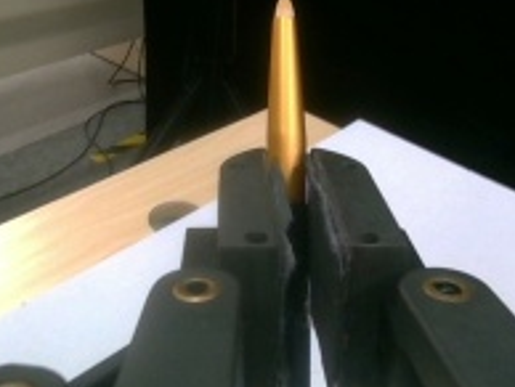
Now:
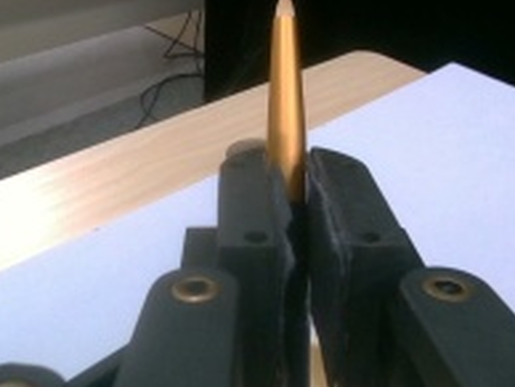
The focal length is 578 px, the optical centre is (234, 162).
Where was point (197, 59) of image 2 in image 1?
[141, 86]
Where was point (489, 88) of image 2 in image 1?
[392, 144]
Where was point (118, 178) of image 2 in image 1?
[48, 246]
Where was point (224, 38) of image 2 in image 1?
[165, 71]
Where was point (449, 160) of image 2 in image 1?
hidden
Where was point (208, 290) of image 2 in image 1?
on the gripper
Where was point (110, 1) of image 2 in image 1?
[51, 32]
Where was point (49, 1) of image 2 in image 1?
out of view
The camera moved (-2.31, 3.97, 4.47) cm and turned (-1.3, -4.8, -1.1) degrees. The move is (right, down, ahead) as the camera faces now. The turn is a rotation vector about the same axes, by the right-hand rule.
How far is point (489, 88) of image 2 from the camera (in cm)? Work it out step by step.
In image 1: (392, 144)
Lens distortion: small
With the camera's turn undone = (392, 144) rotated by (1.3, 4.8, 1.1) degrees = (446, 134)
Parallax in y = 134 - 88 = 46 px
Pixels from centre = 134 - 162 = -28 px
Depth = (focal length * move down - pixels from centre * move ahead) / parallax = (578 * 3.97 - (-28) * 4.47) / 46 = (2294.66 - (-125.16)) / 46 = 2419.82 / 46 = 52.6 cm
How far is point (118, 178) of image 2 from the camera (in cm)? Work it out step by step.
In image 1: (48, 246)
Lens distortion: small
With the camera's turn undone = (48, 246) rotated by (1.3, 4.8, 1.1) degrees = (99, 228)
Parallax in y = 228 - 178 = 50 px
Pixels from centre = 228 - 162 = 66 px
Depth = (focal length * move down - pixels from centre * move ahead) / parallax = (578 * 3.97 - 66 * 4.47) / 50 = (2294.66 - 295.02) / 50 = 1999.64 / 50 = 40.0 cm
